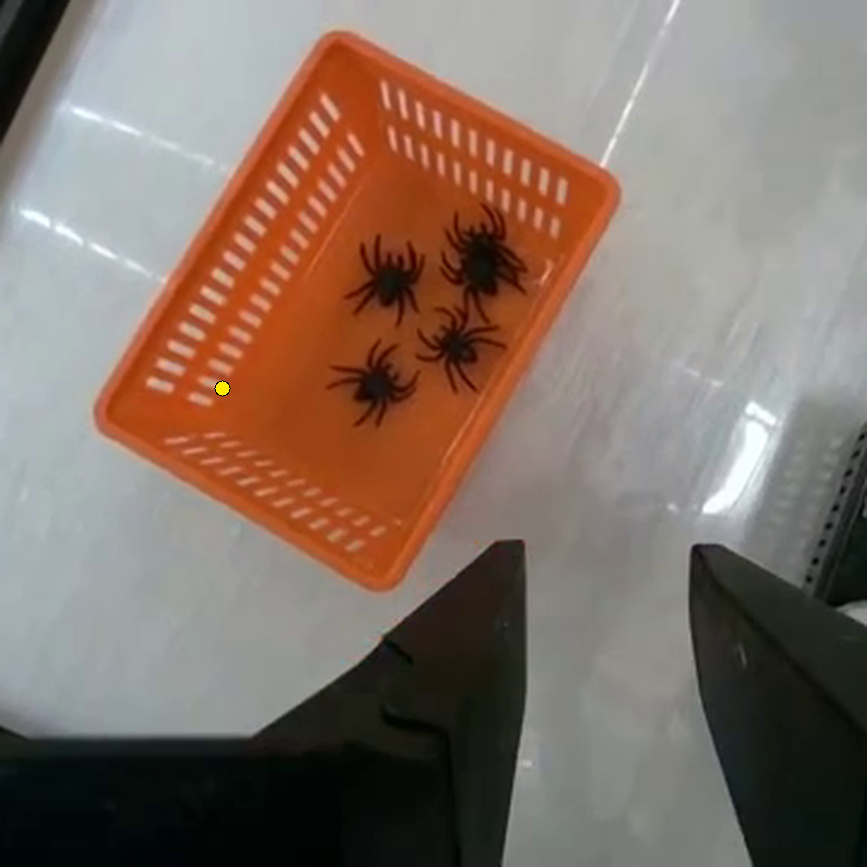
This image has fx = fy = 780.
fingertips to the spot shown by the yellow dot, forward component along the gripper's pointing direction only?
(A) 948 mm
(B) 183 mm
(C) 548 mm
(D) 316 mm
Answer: (B)
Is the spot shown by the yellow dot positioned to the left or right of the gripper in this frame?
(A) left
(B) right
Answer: (A)
